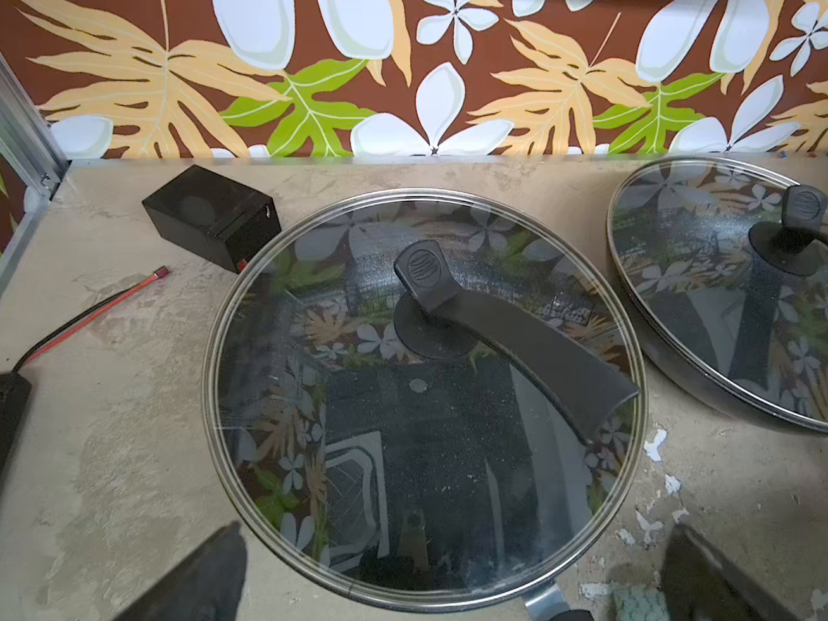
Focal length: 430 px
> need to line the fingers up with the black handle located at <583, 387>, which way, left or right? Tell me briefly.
Hmm, right.
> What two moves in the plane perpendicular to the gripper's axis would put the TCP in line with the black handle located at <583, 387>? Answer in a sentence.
Move the gripper 5.8 centimetres to the right and 3.1 centimetres down.
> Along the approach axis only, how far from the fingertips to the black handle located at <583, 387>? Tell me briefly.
Roughly 10.0 centimetres ahead of the tips.
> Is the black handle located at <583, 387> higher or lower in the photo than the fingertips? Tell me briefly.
The black handle located at <583, 387> is higher in the photo.
